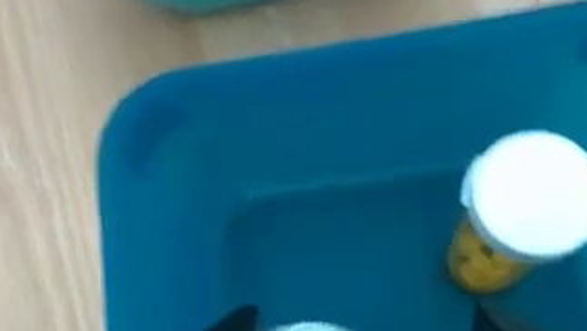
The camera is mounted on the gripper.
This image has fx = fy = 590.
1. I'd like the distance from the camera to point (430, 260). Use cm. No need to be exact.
17cm
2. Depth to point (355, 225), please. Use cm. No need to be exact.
18cm
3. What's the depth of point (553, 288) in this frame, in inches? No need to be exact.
7in
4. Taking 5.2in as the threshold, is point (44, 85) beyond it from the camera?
Yes
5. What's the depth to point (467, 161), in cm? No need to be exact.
18cm
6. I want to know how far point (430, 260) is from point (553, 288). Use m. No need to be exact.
0.04m
